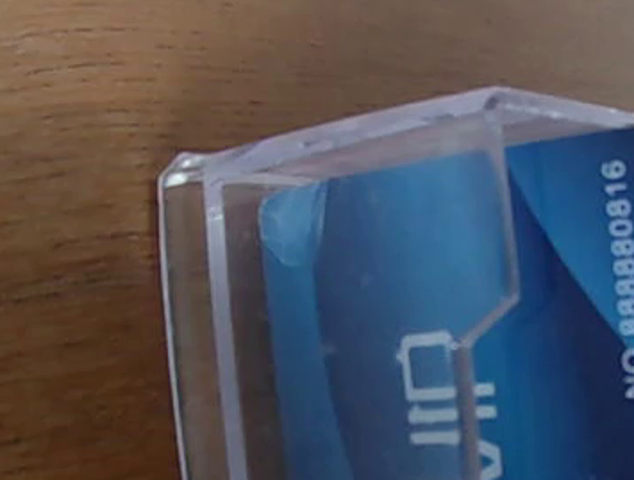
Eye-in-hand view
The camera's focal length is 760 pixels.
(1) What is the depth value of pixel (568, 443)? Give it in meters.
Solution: It's 0.071 m away.
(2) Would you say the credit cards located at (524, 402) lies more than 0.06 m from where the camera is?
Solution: Yes.
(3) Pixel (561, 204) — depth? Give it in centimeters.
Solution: Somewhere near 7.3 cm.
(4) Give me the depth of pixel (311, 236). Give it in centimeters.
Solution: It's roughly 9.0 cm from the lens.
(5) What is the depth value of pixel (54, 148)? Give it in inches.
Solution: Its depth is about 3.8 in.
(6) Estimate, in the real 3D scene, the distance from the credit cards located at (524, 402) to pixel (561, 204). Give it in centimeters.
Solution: That's roughly 2.1 cm.
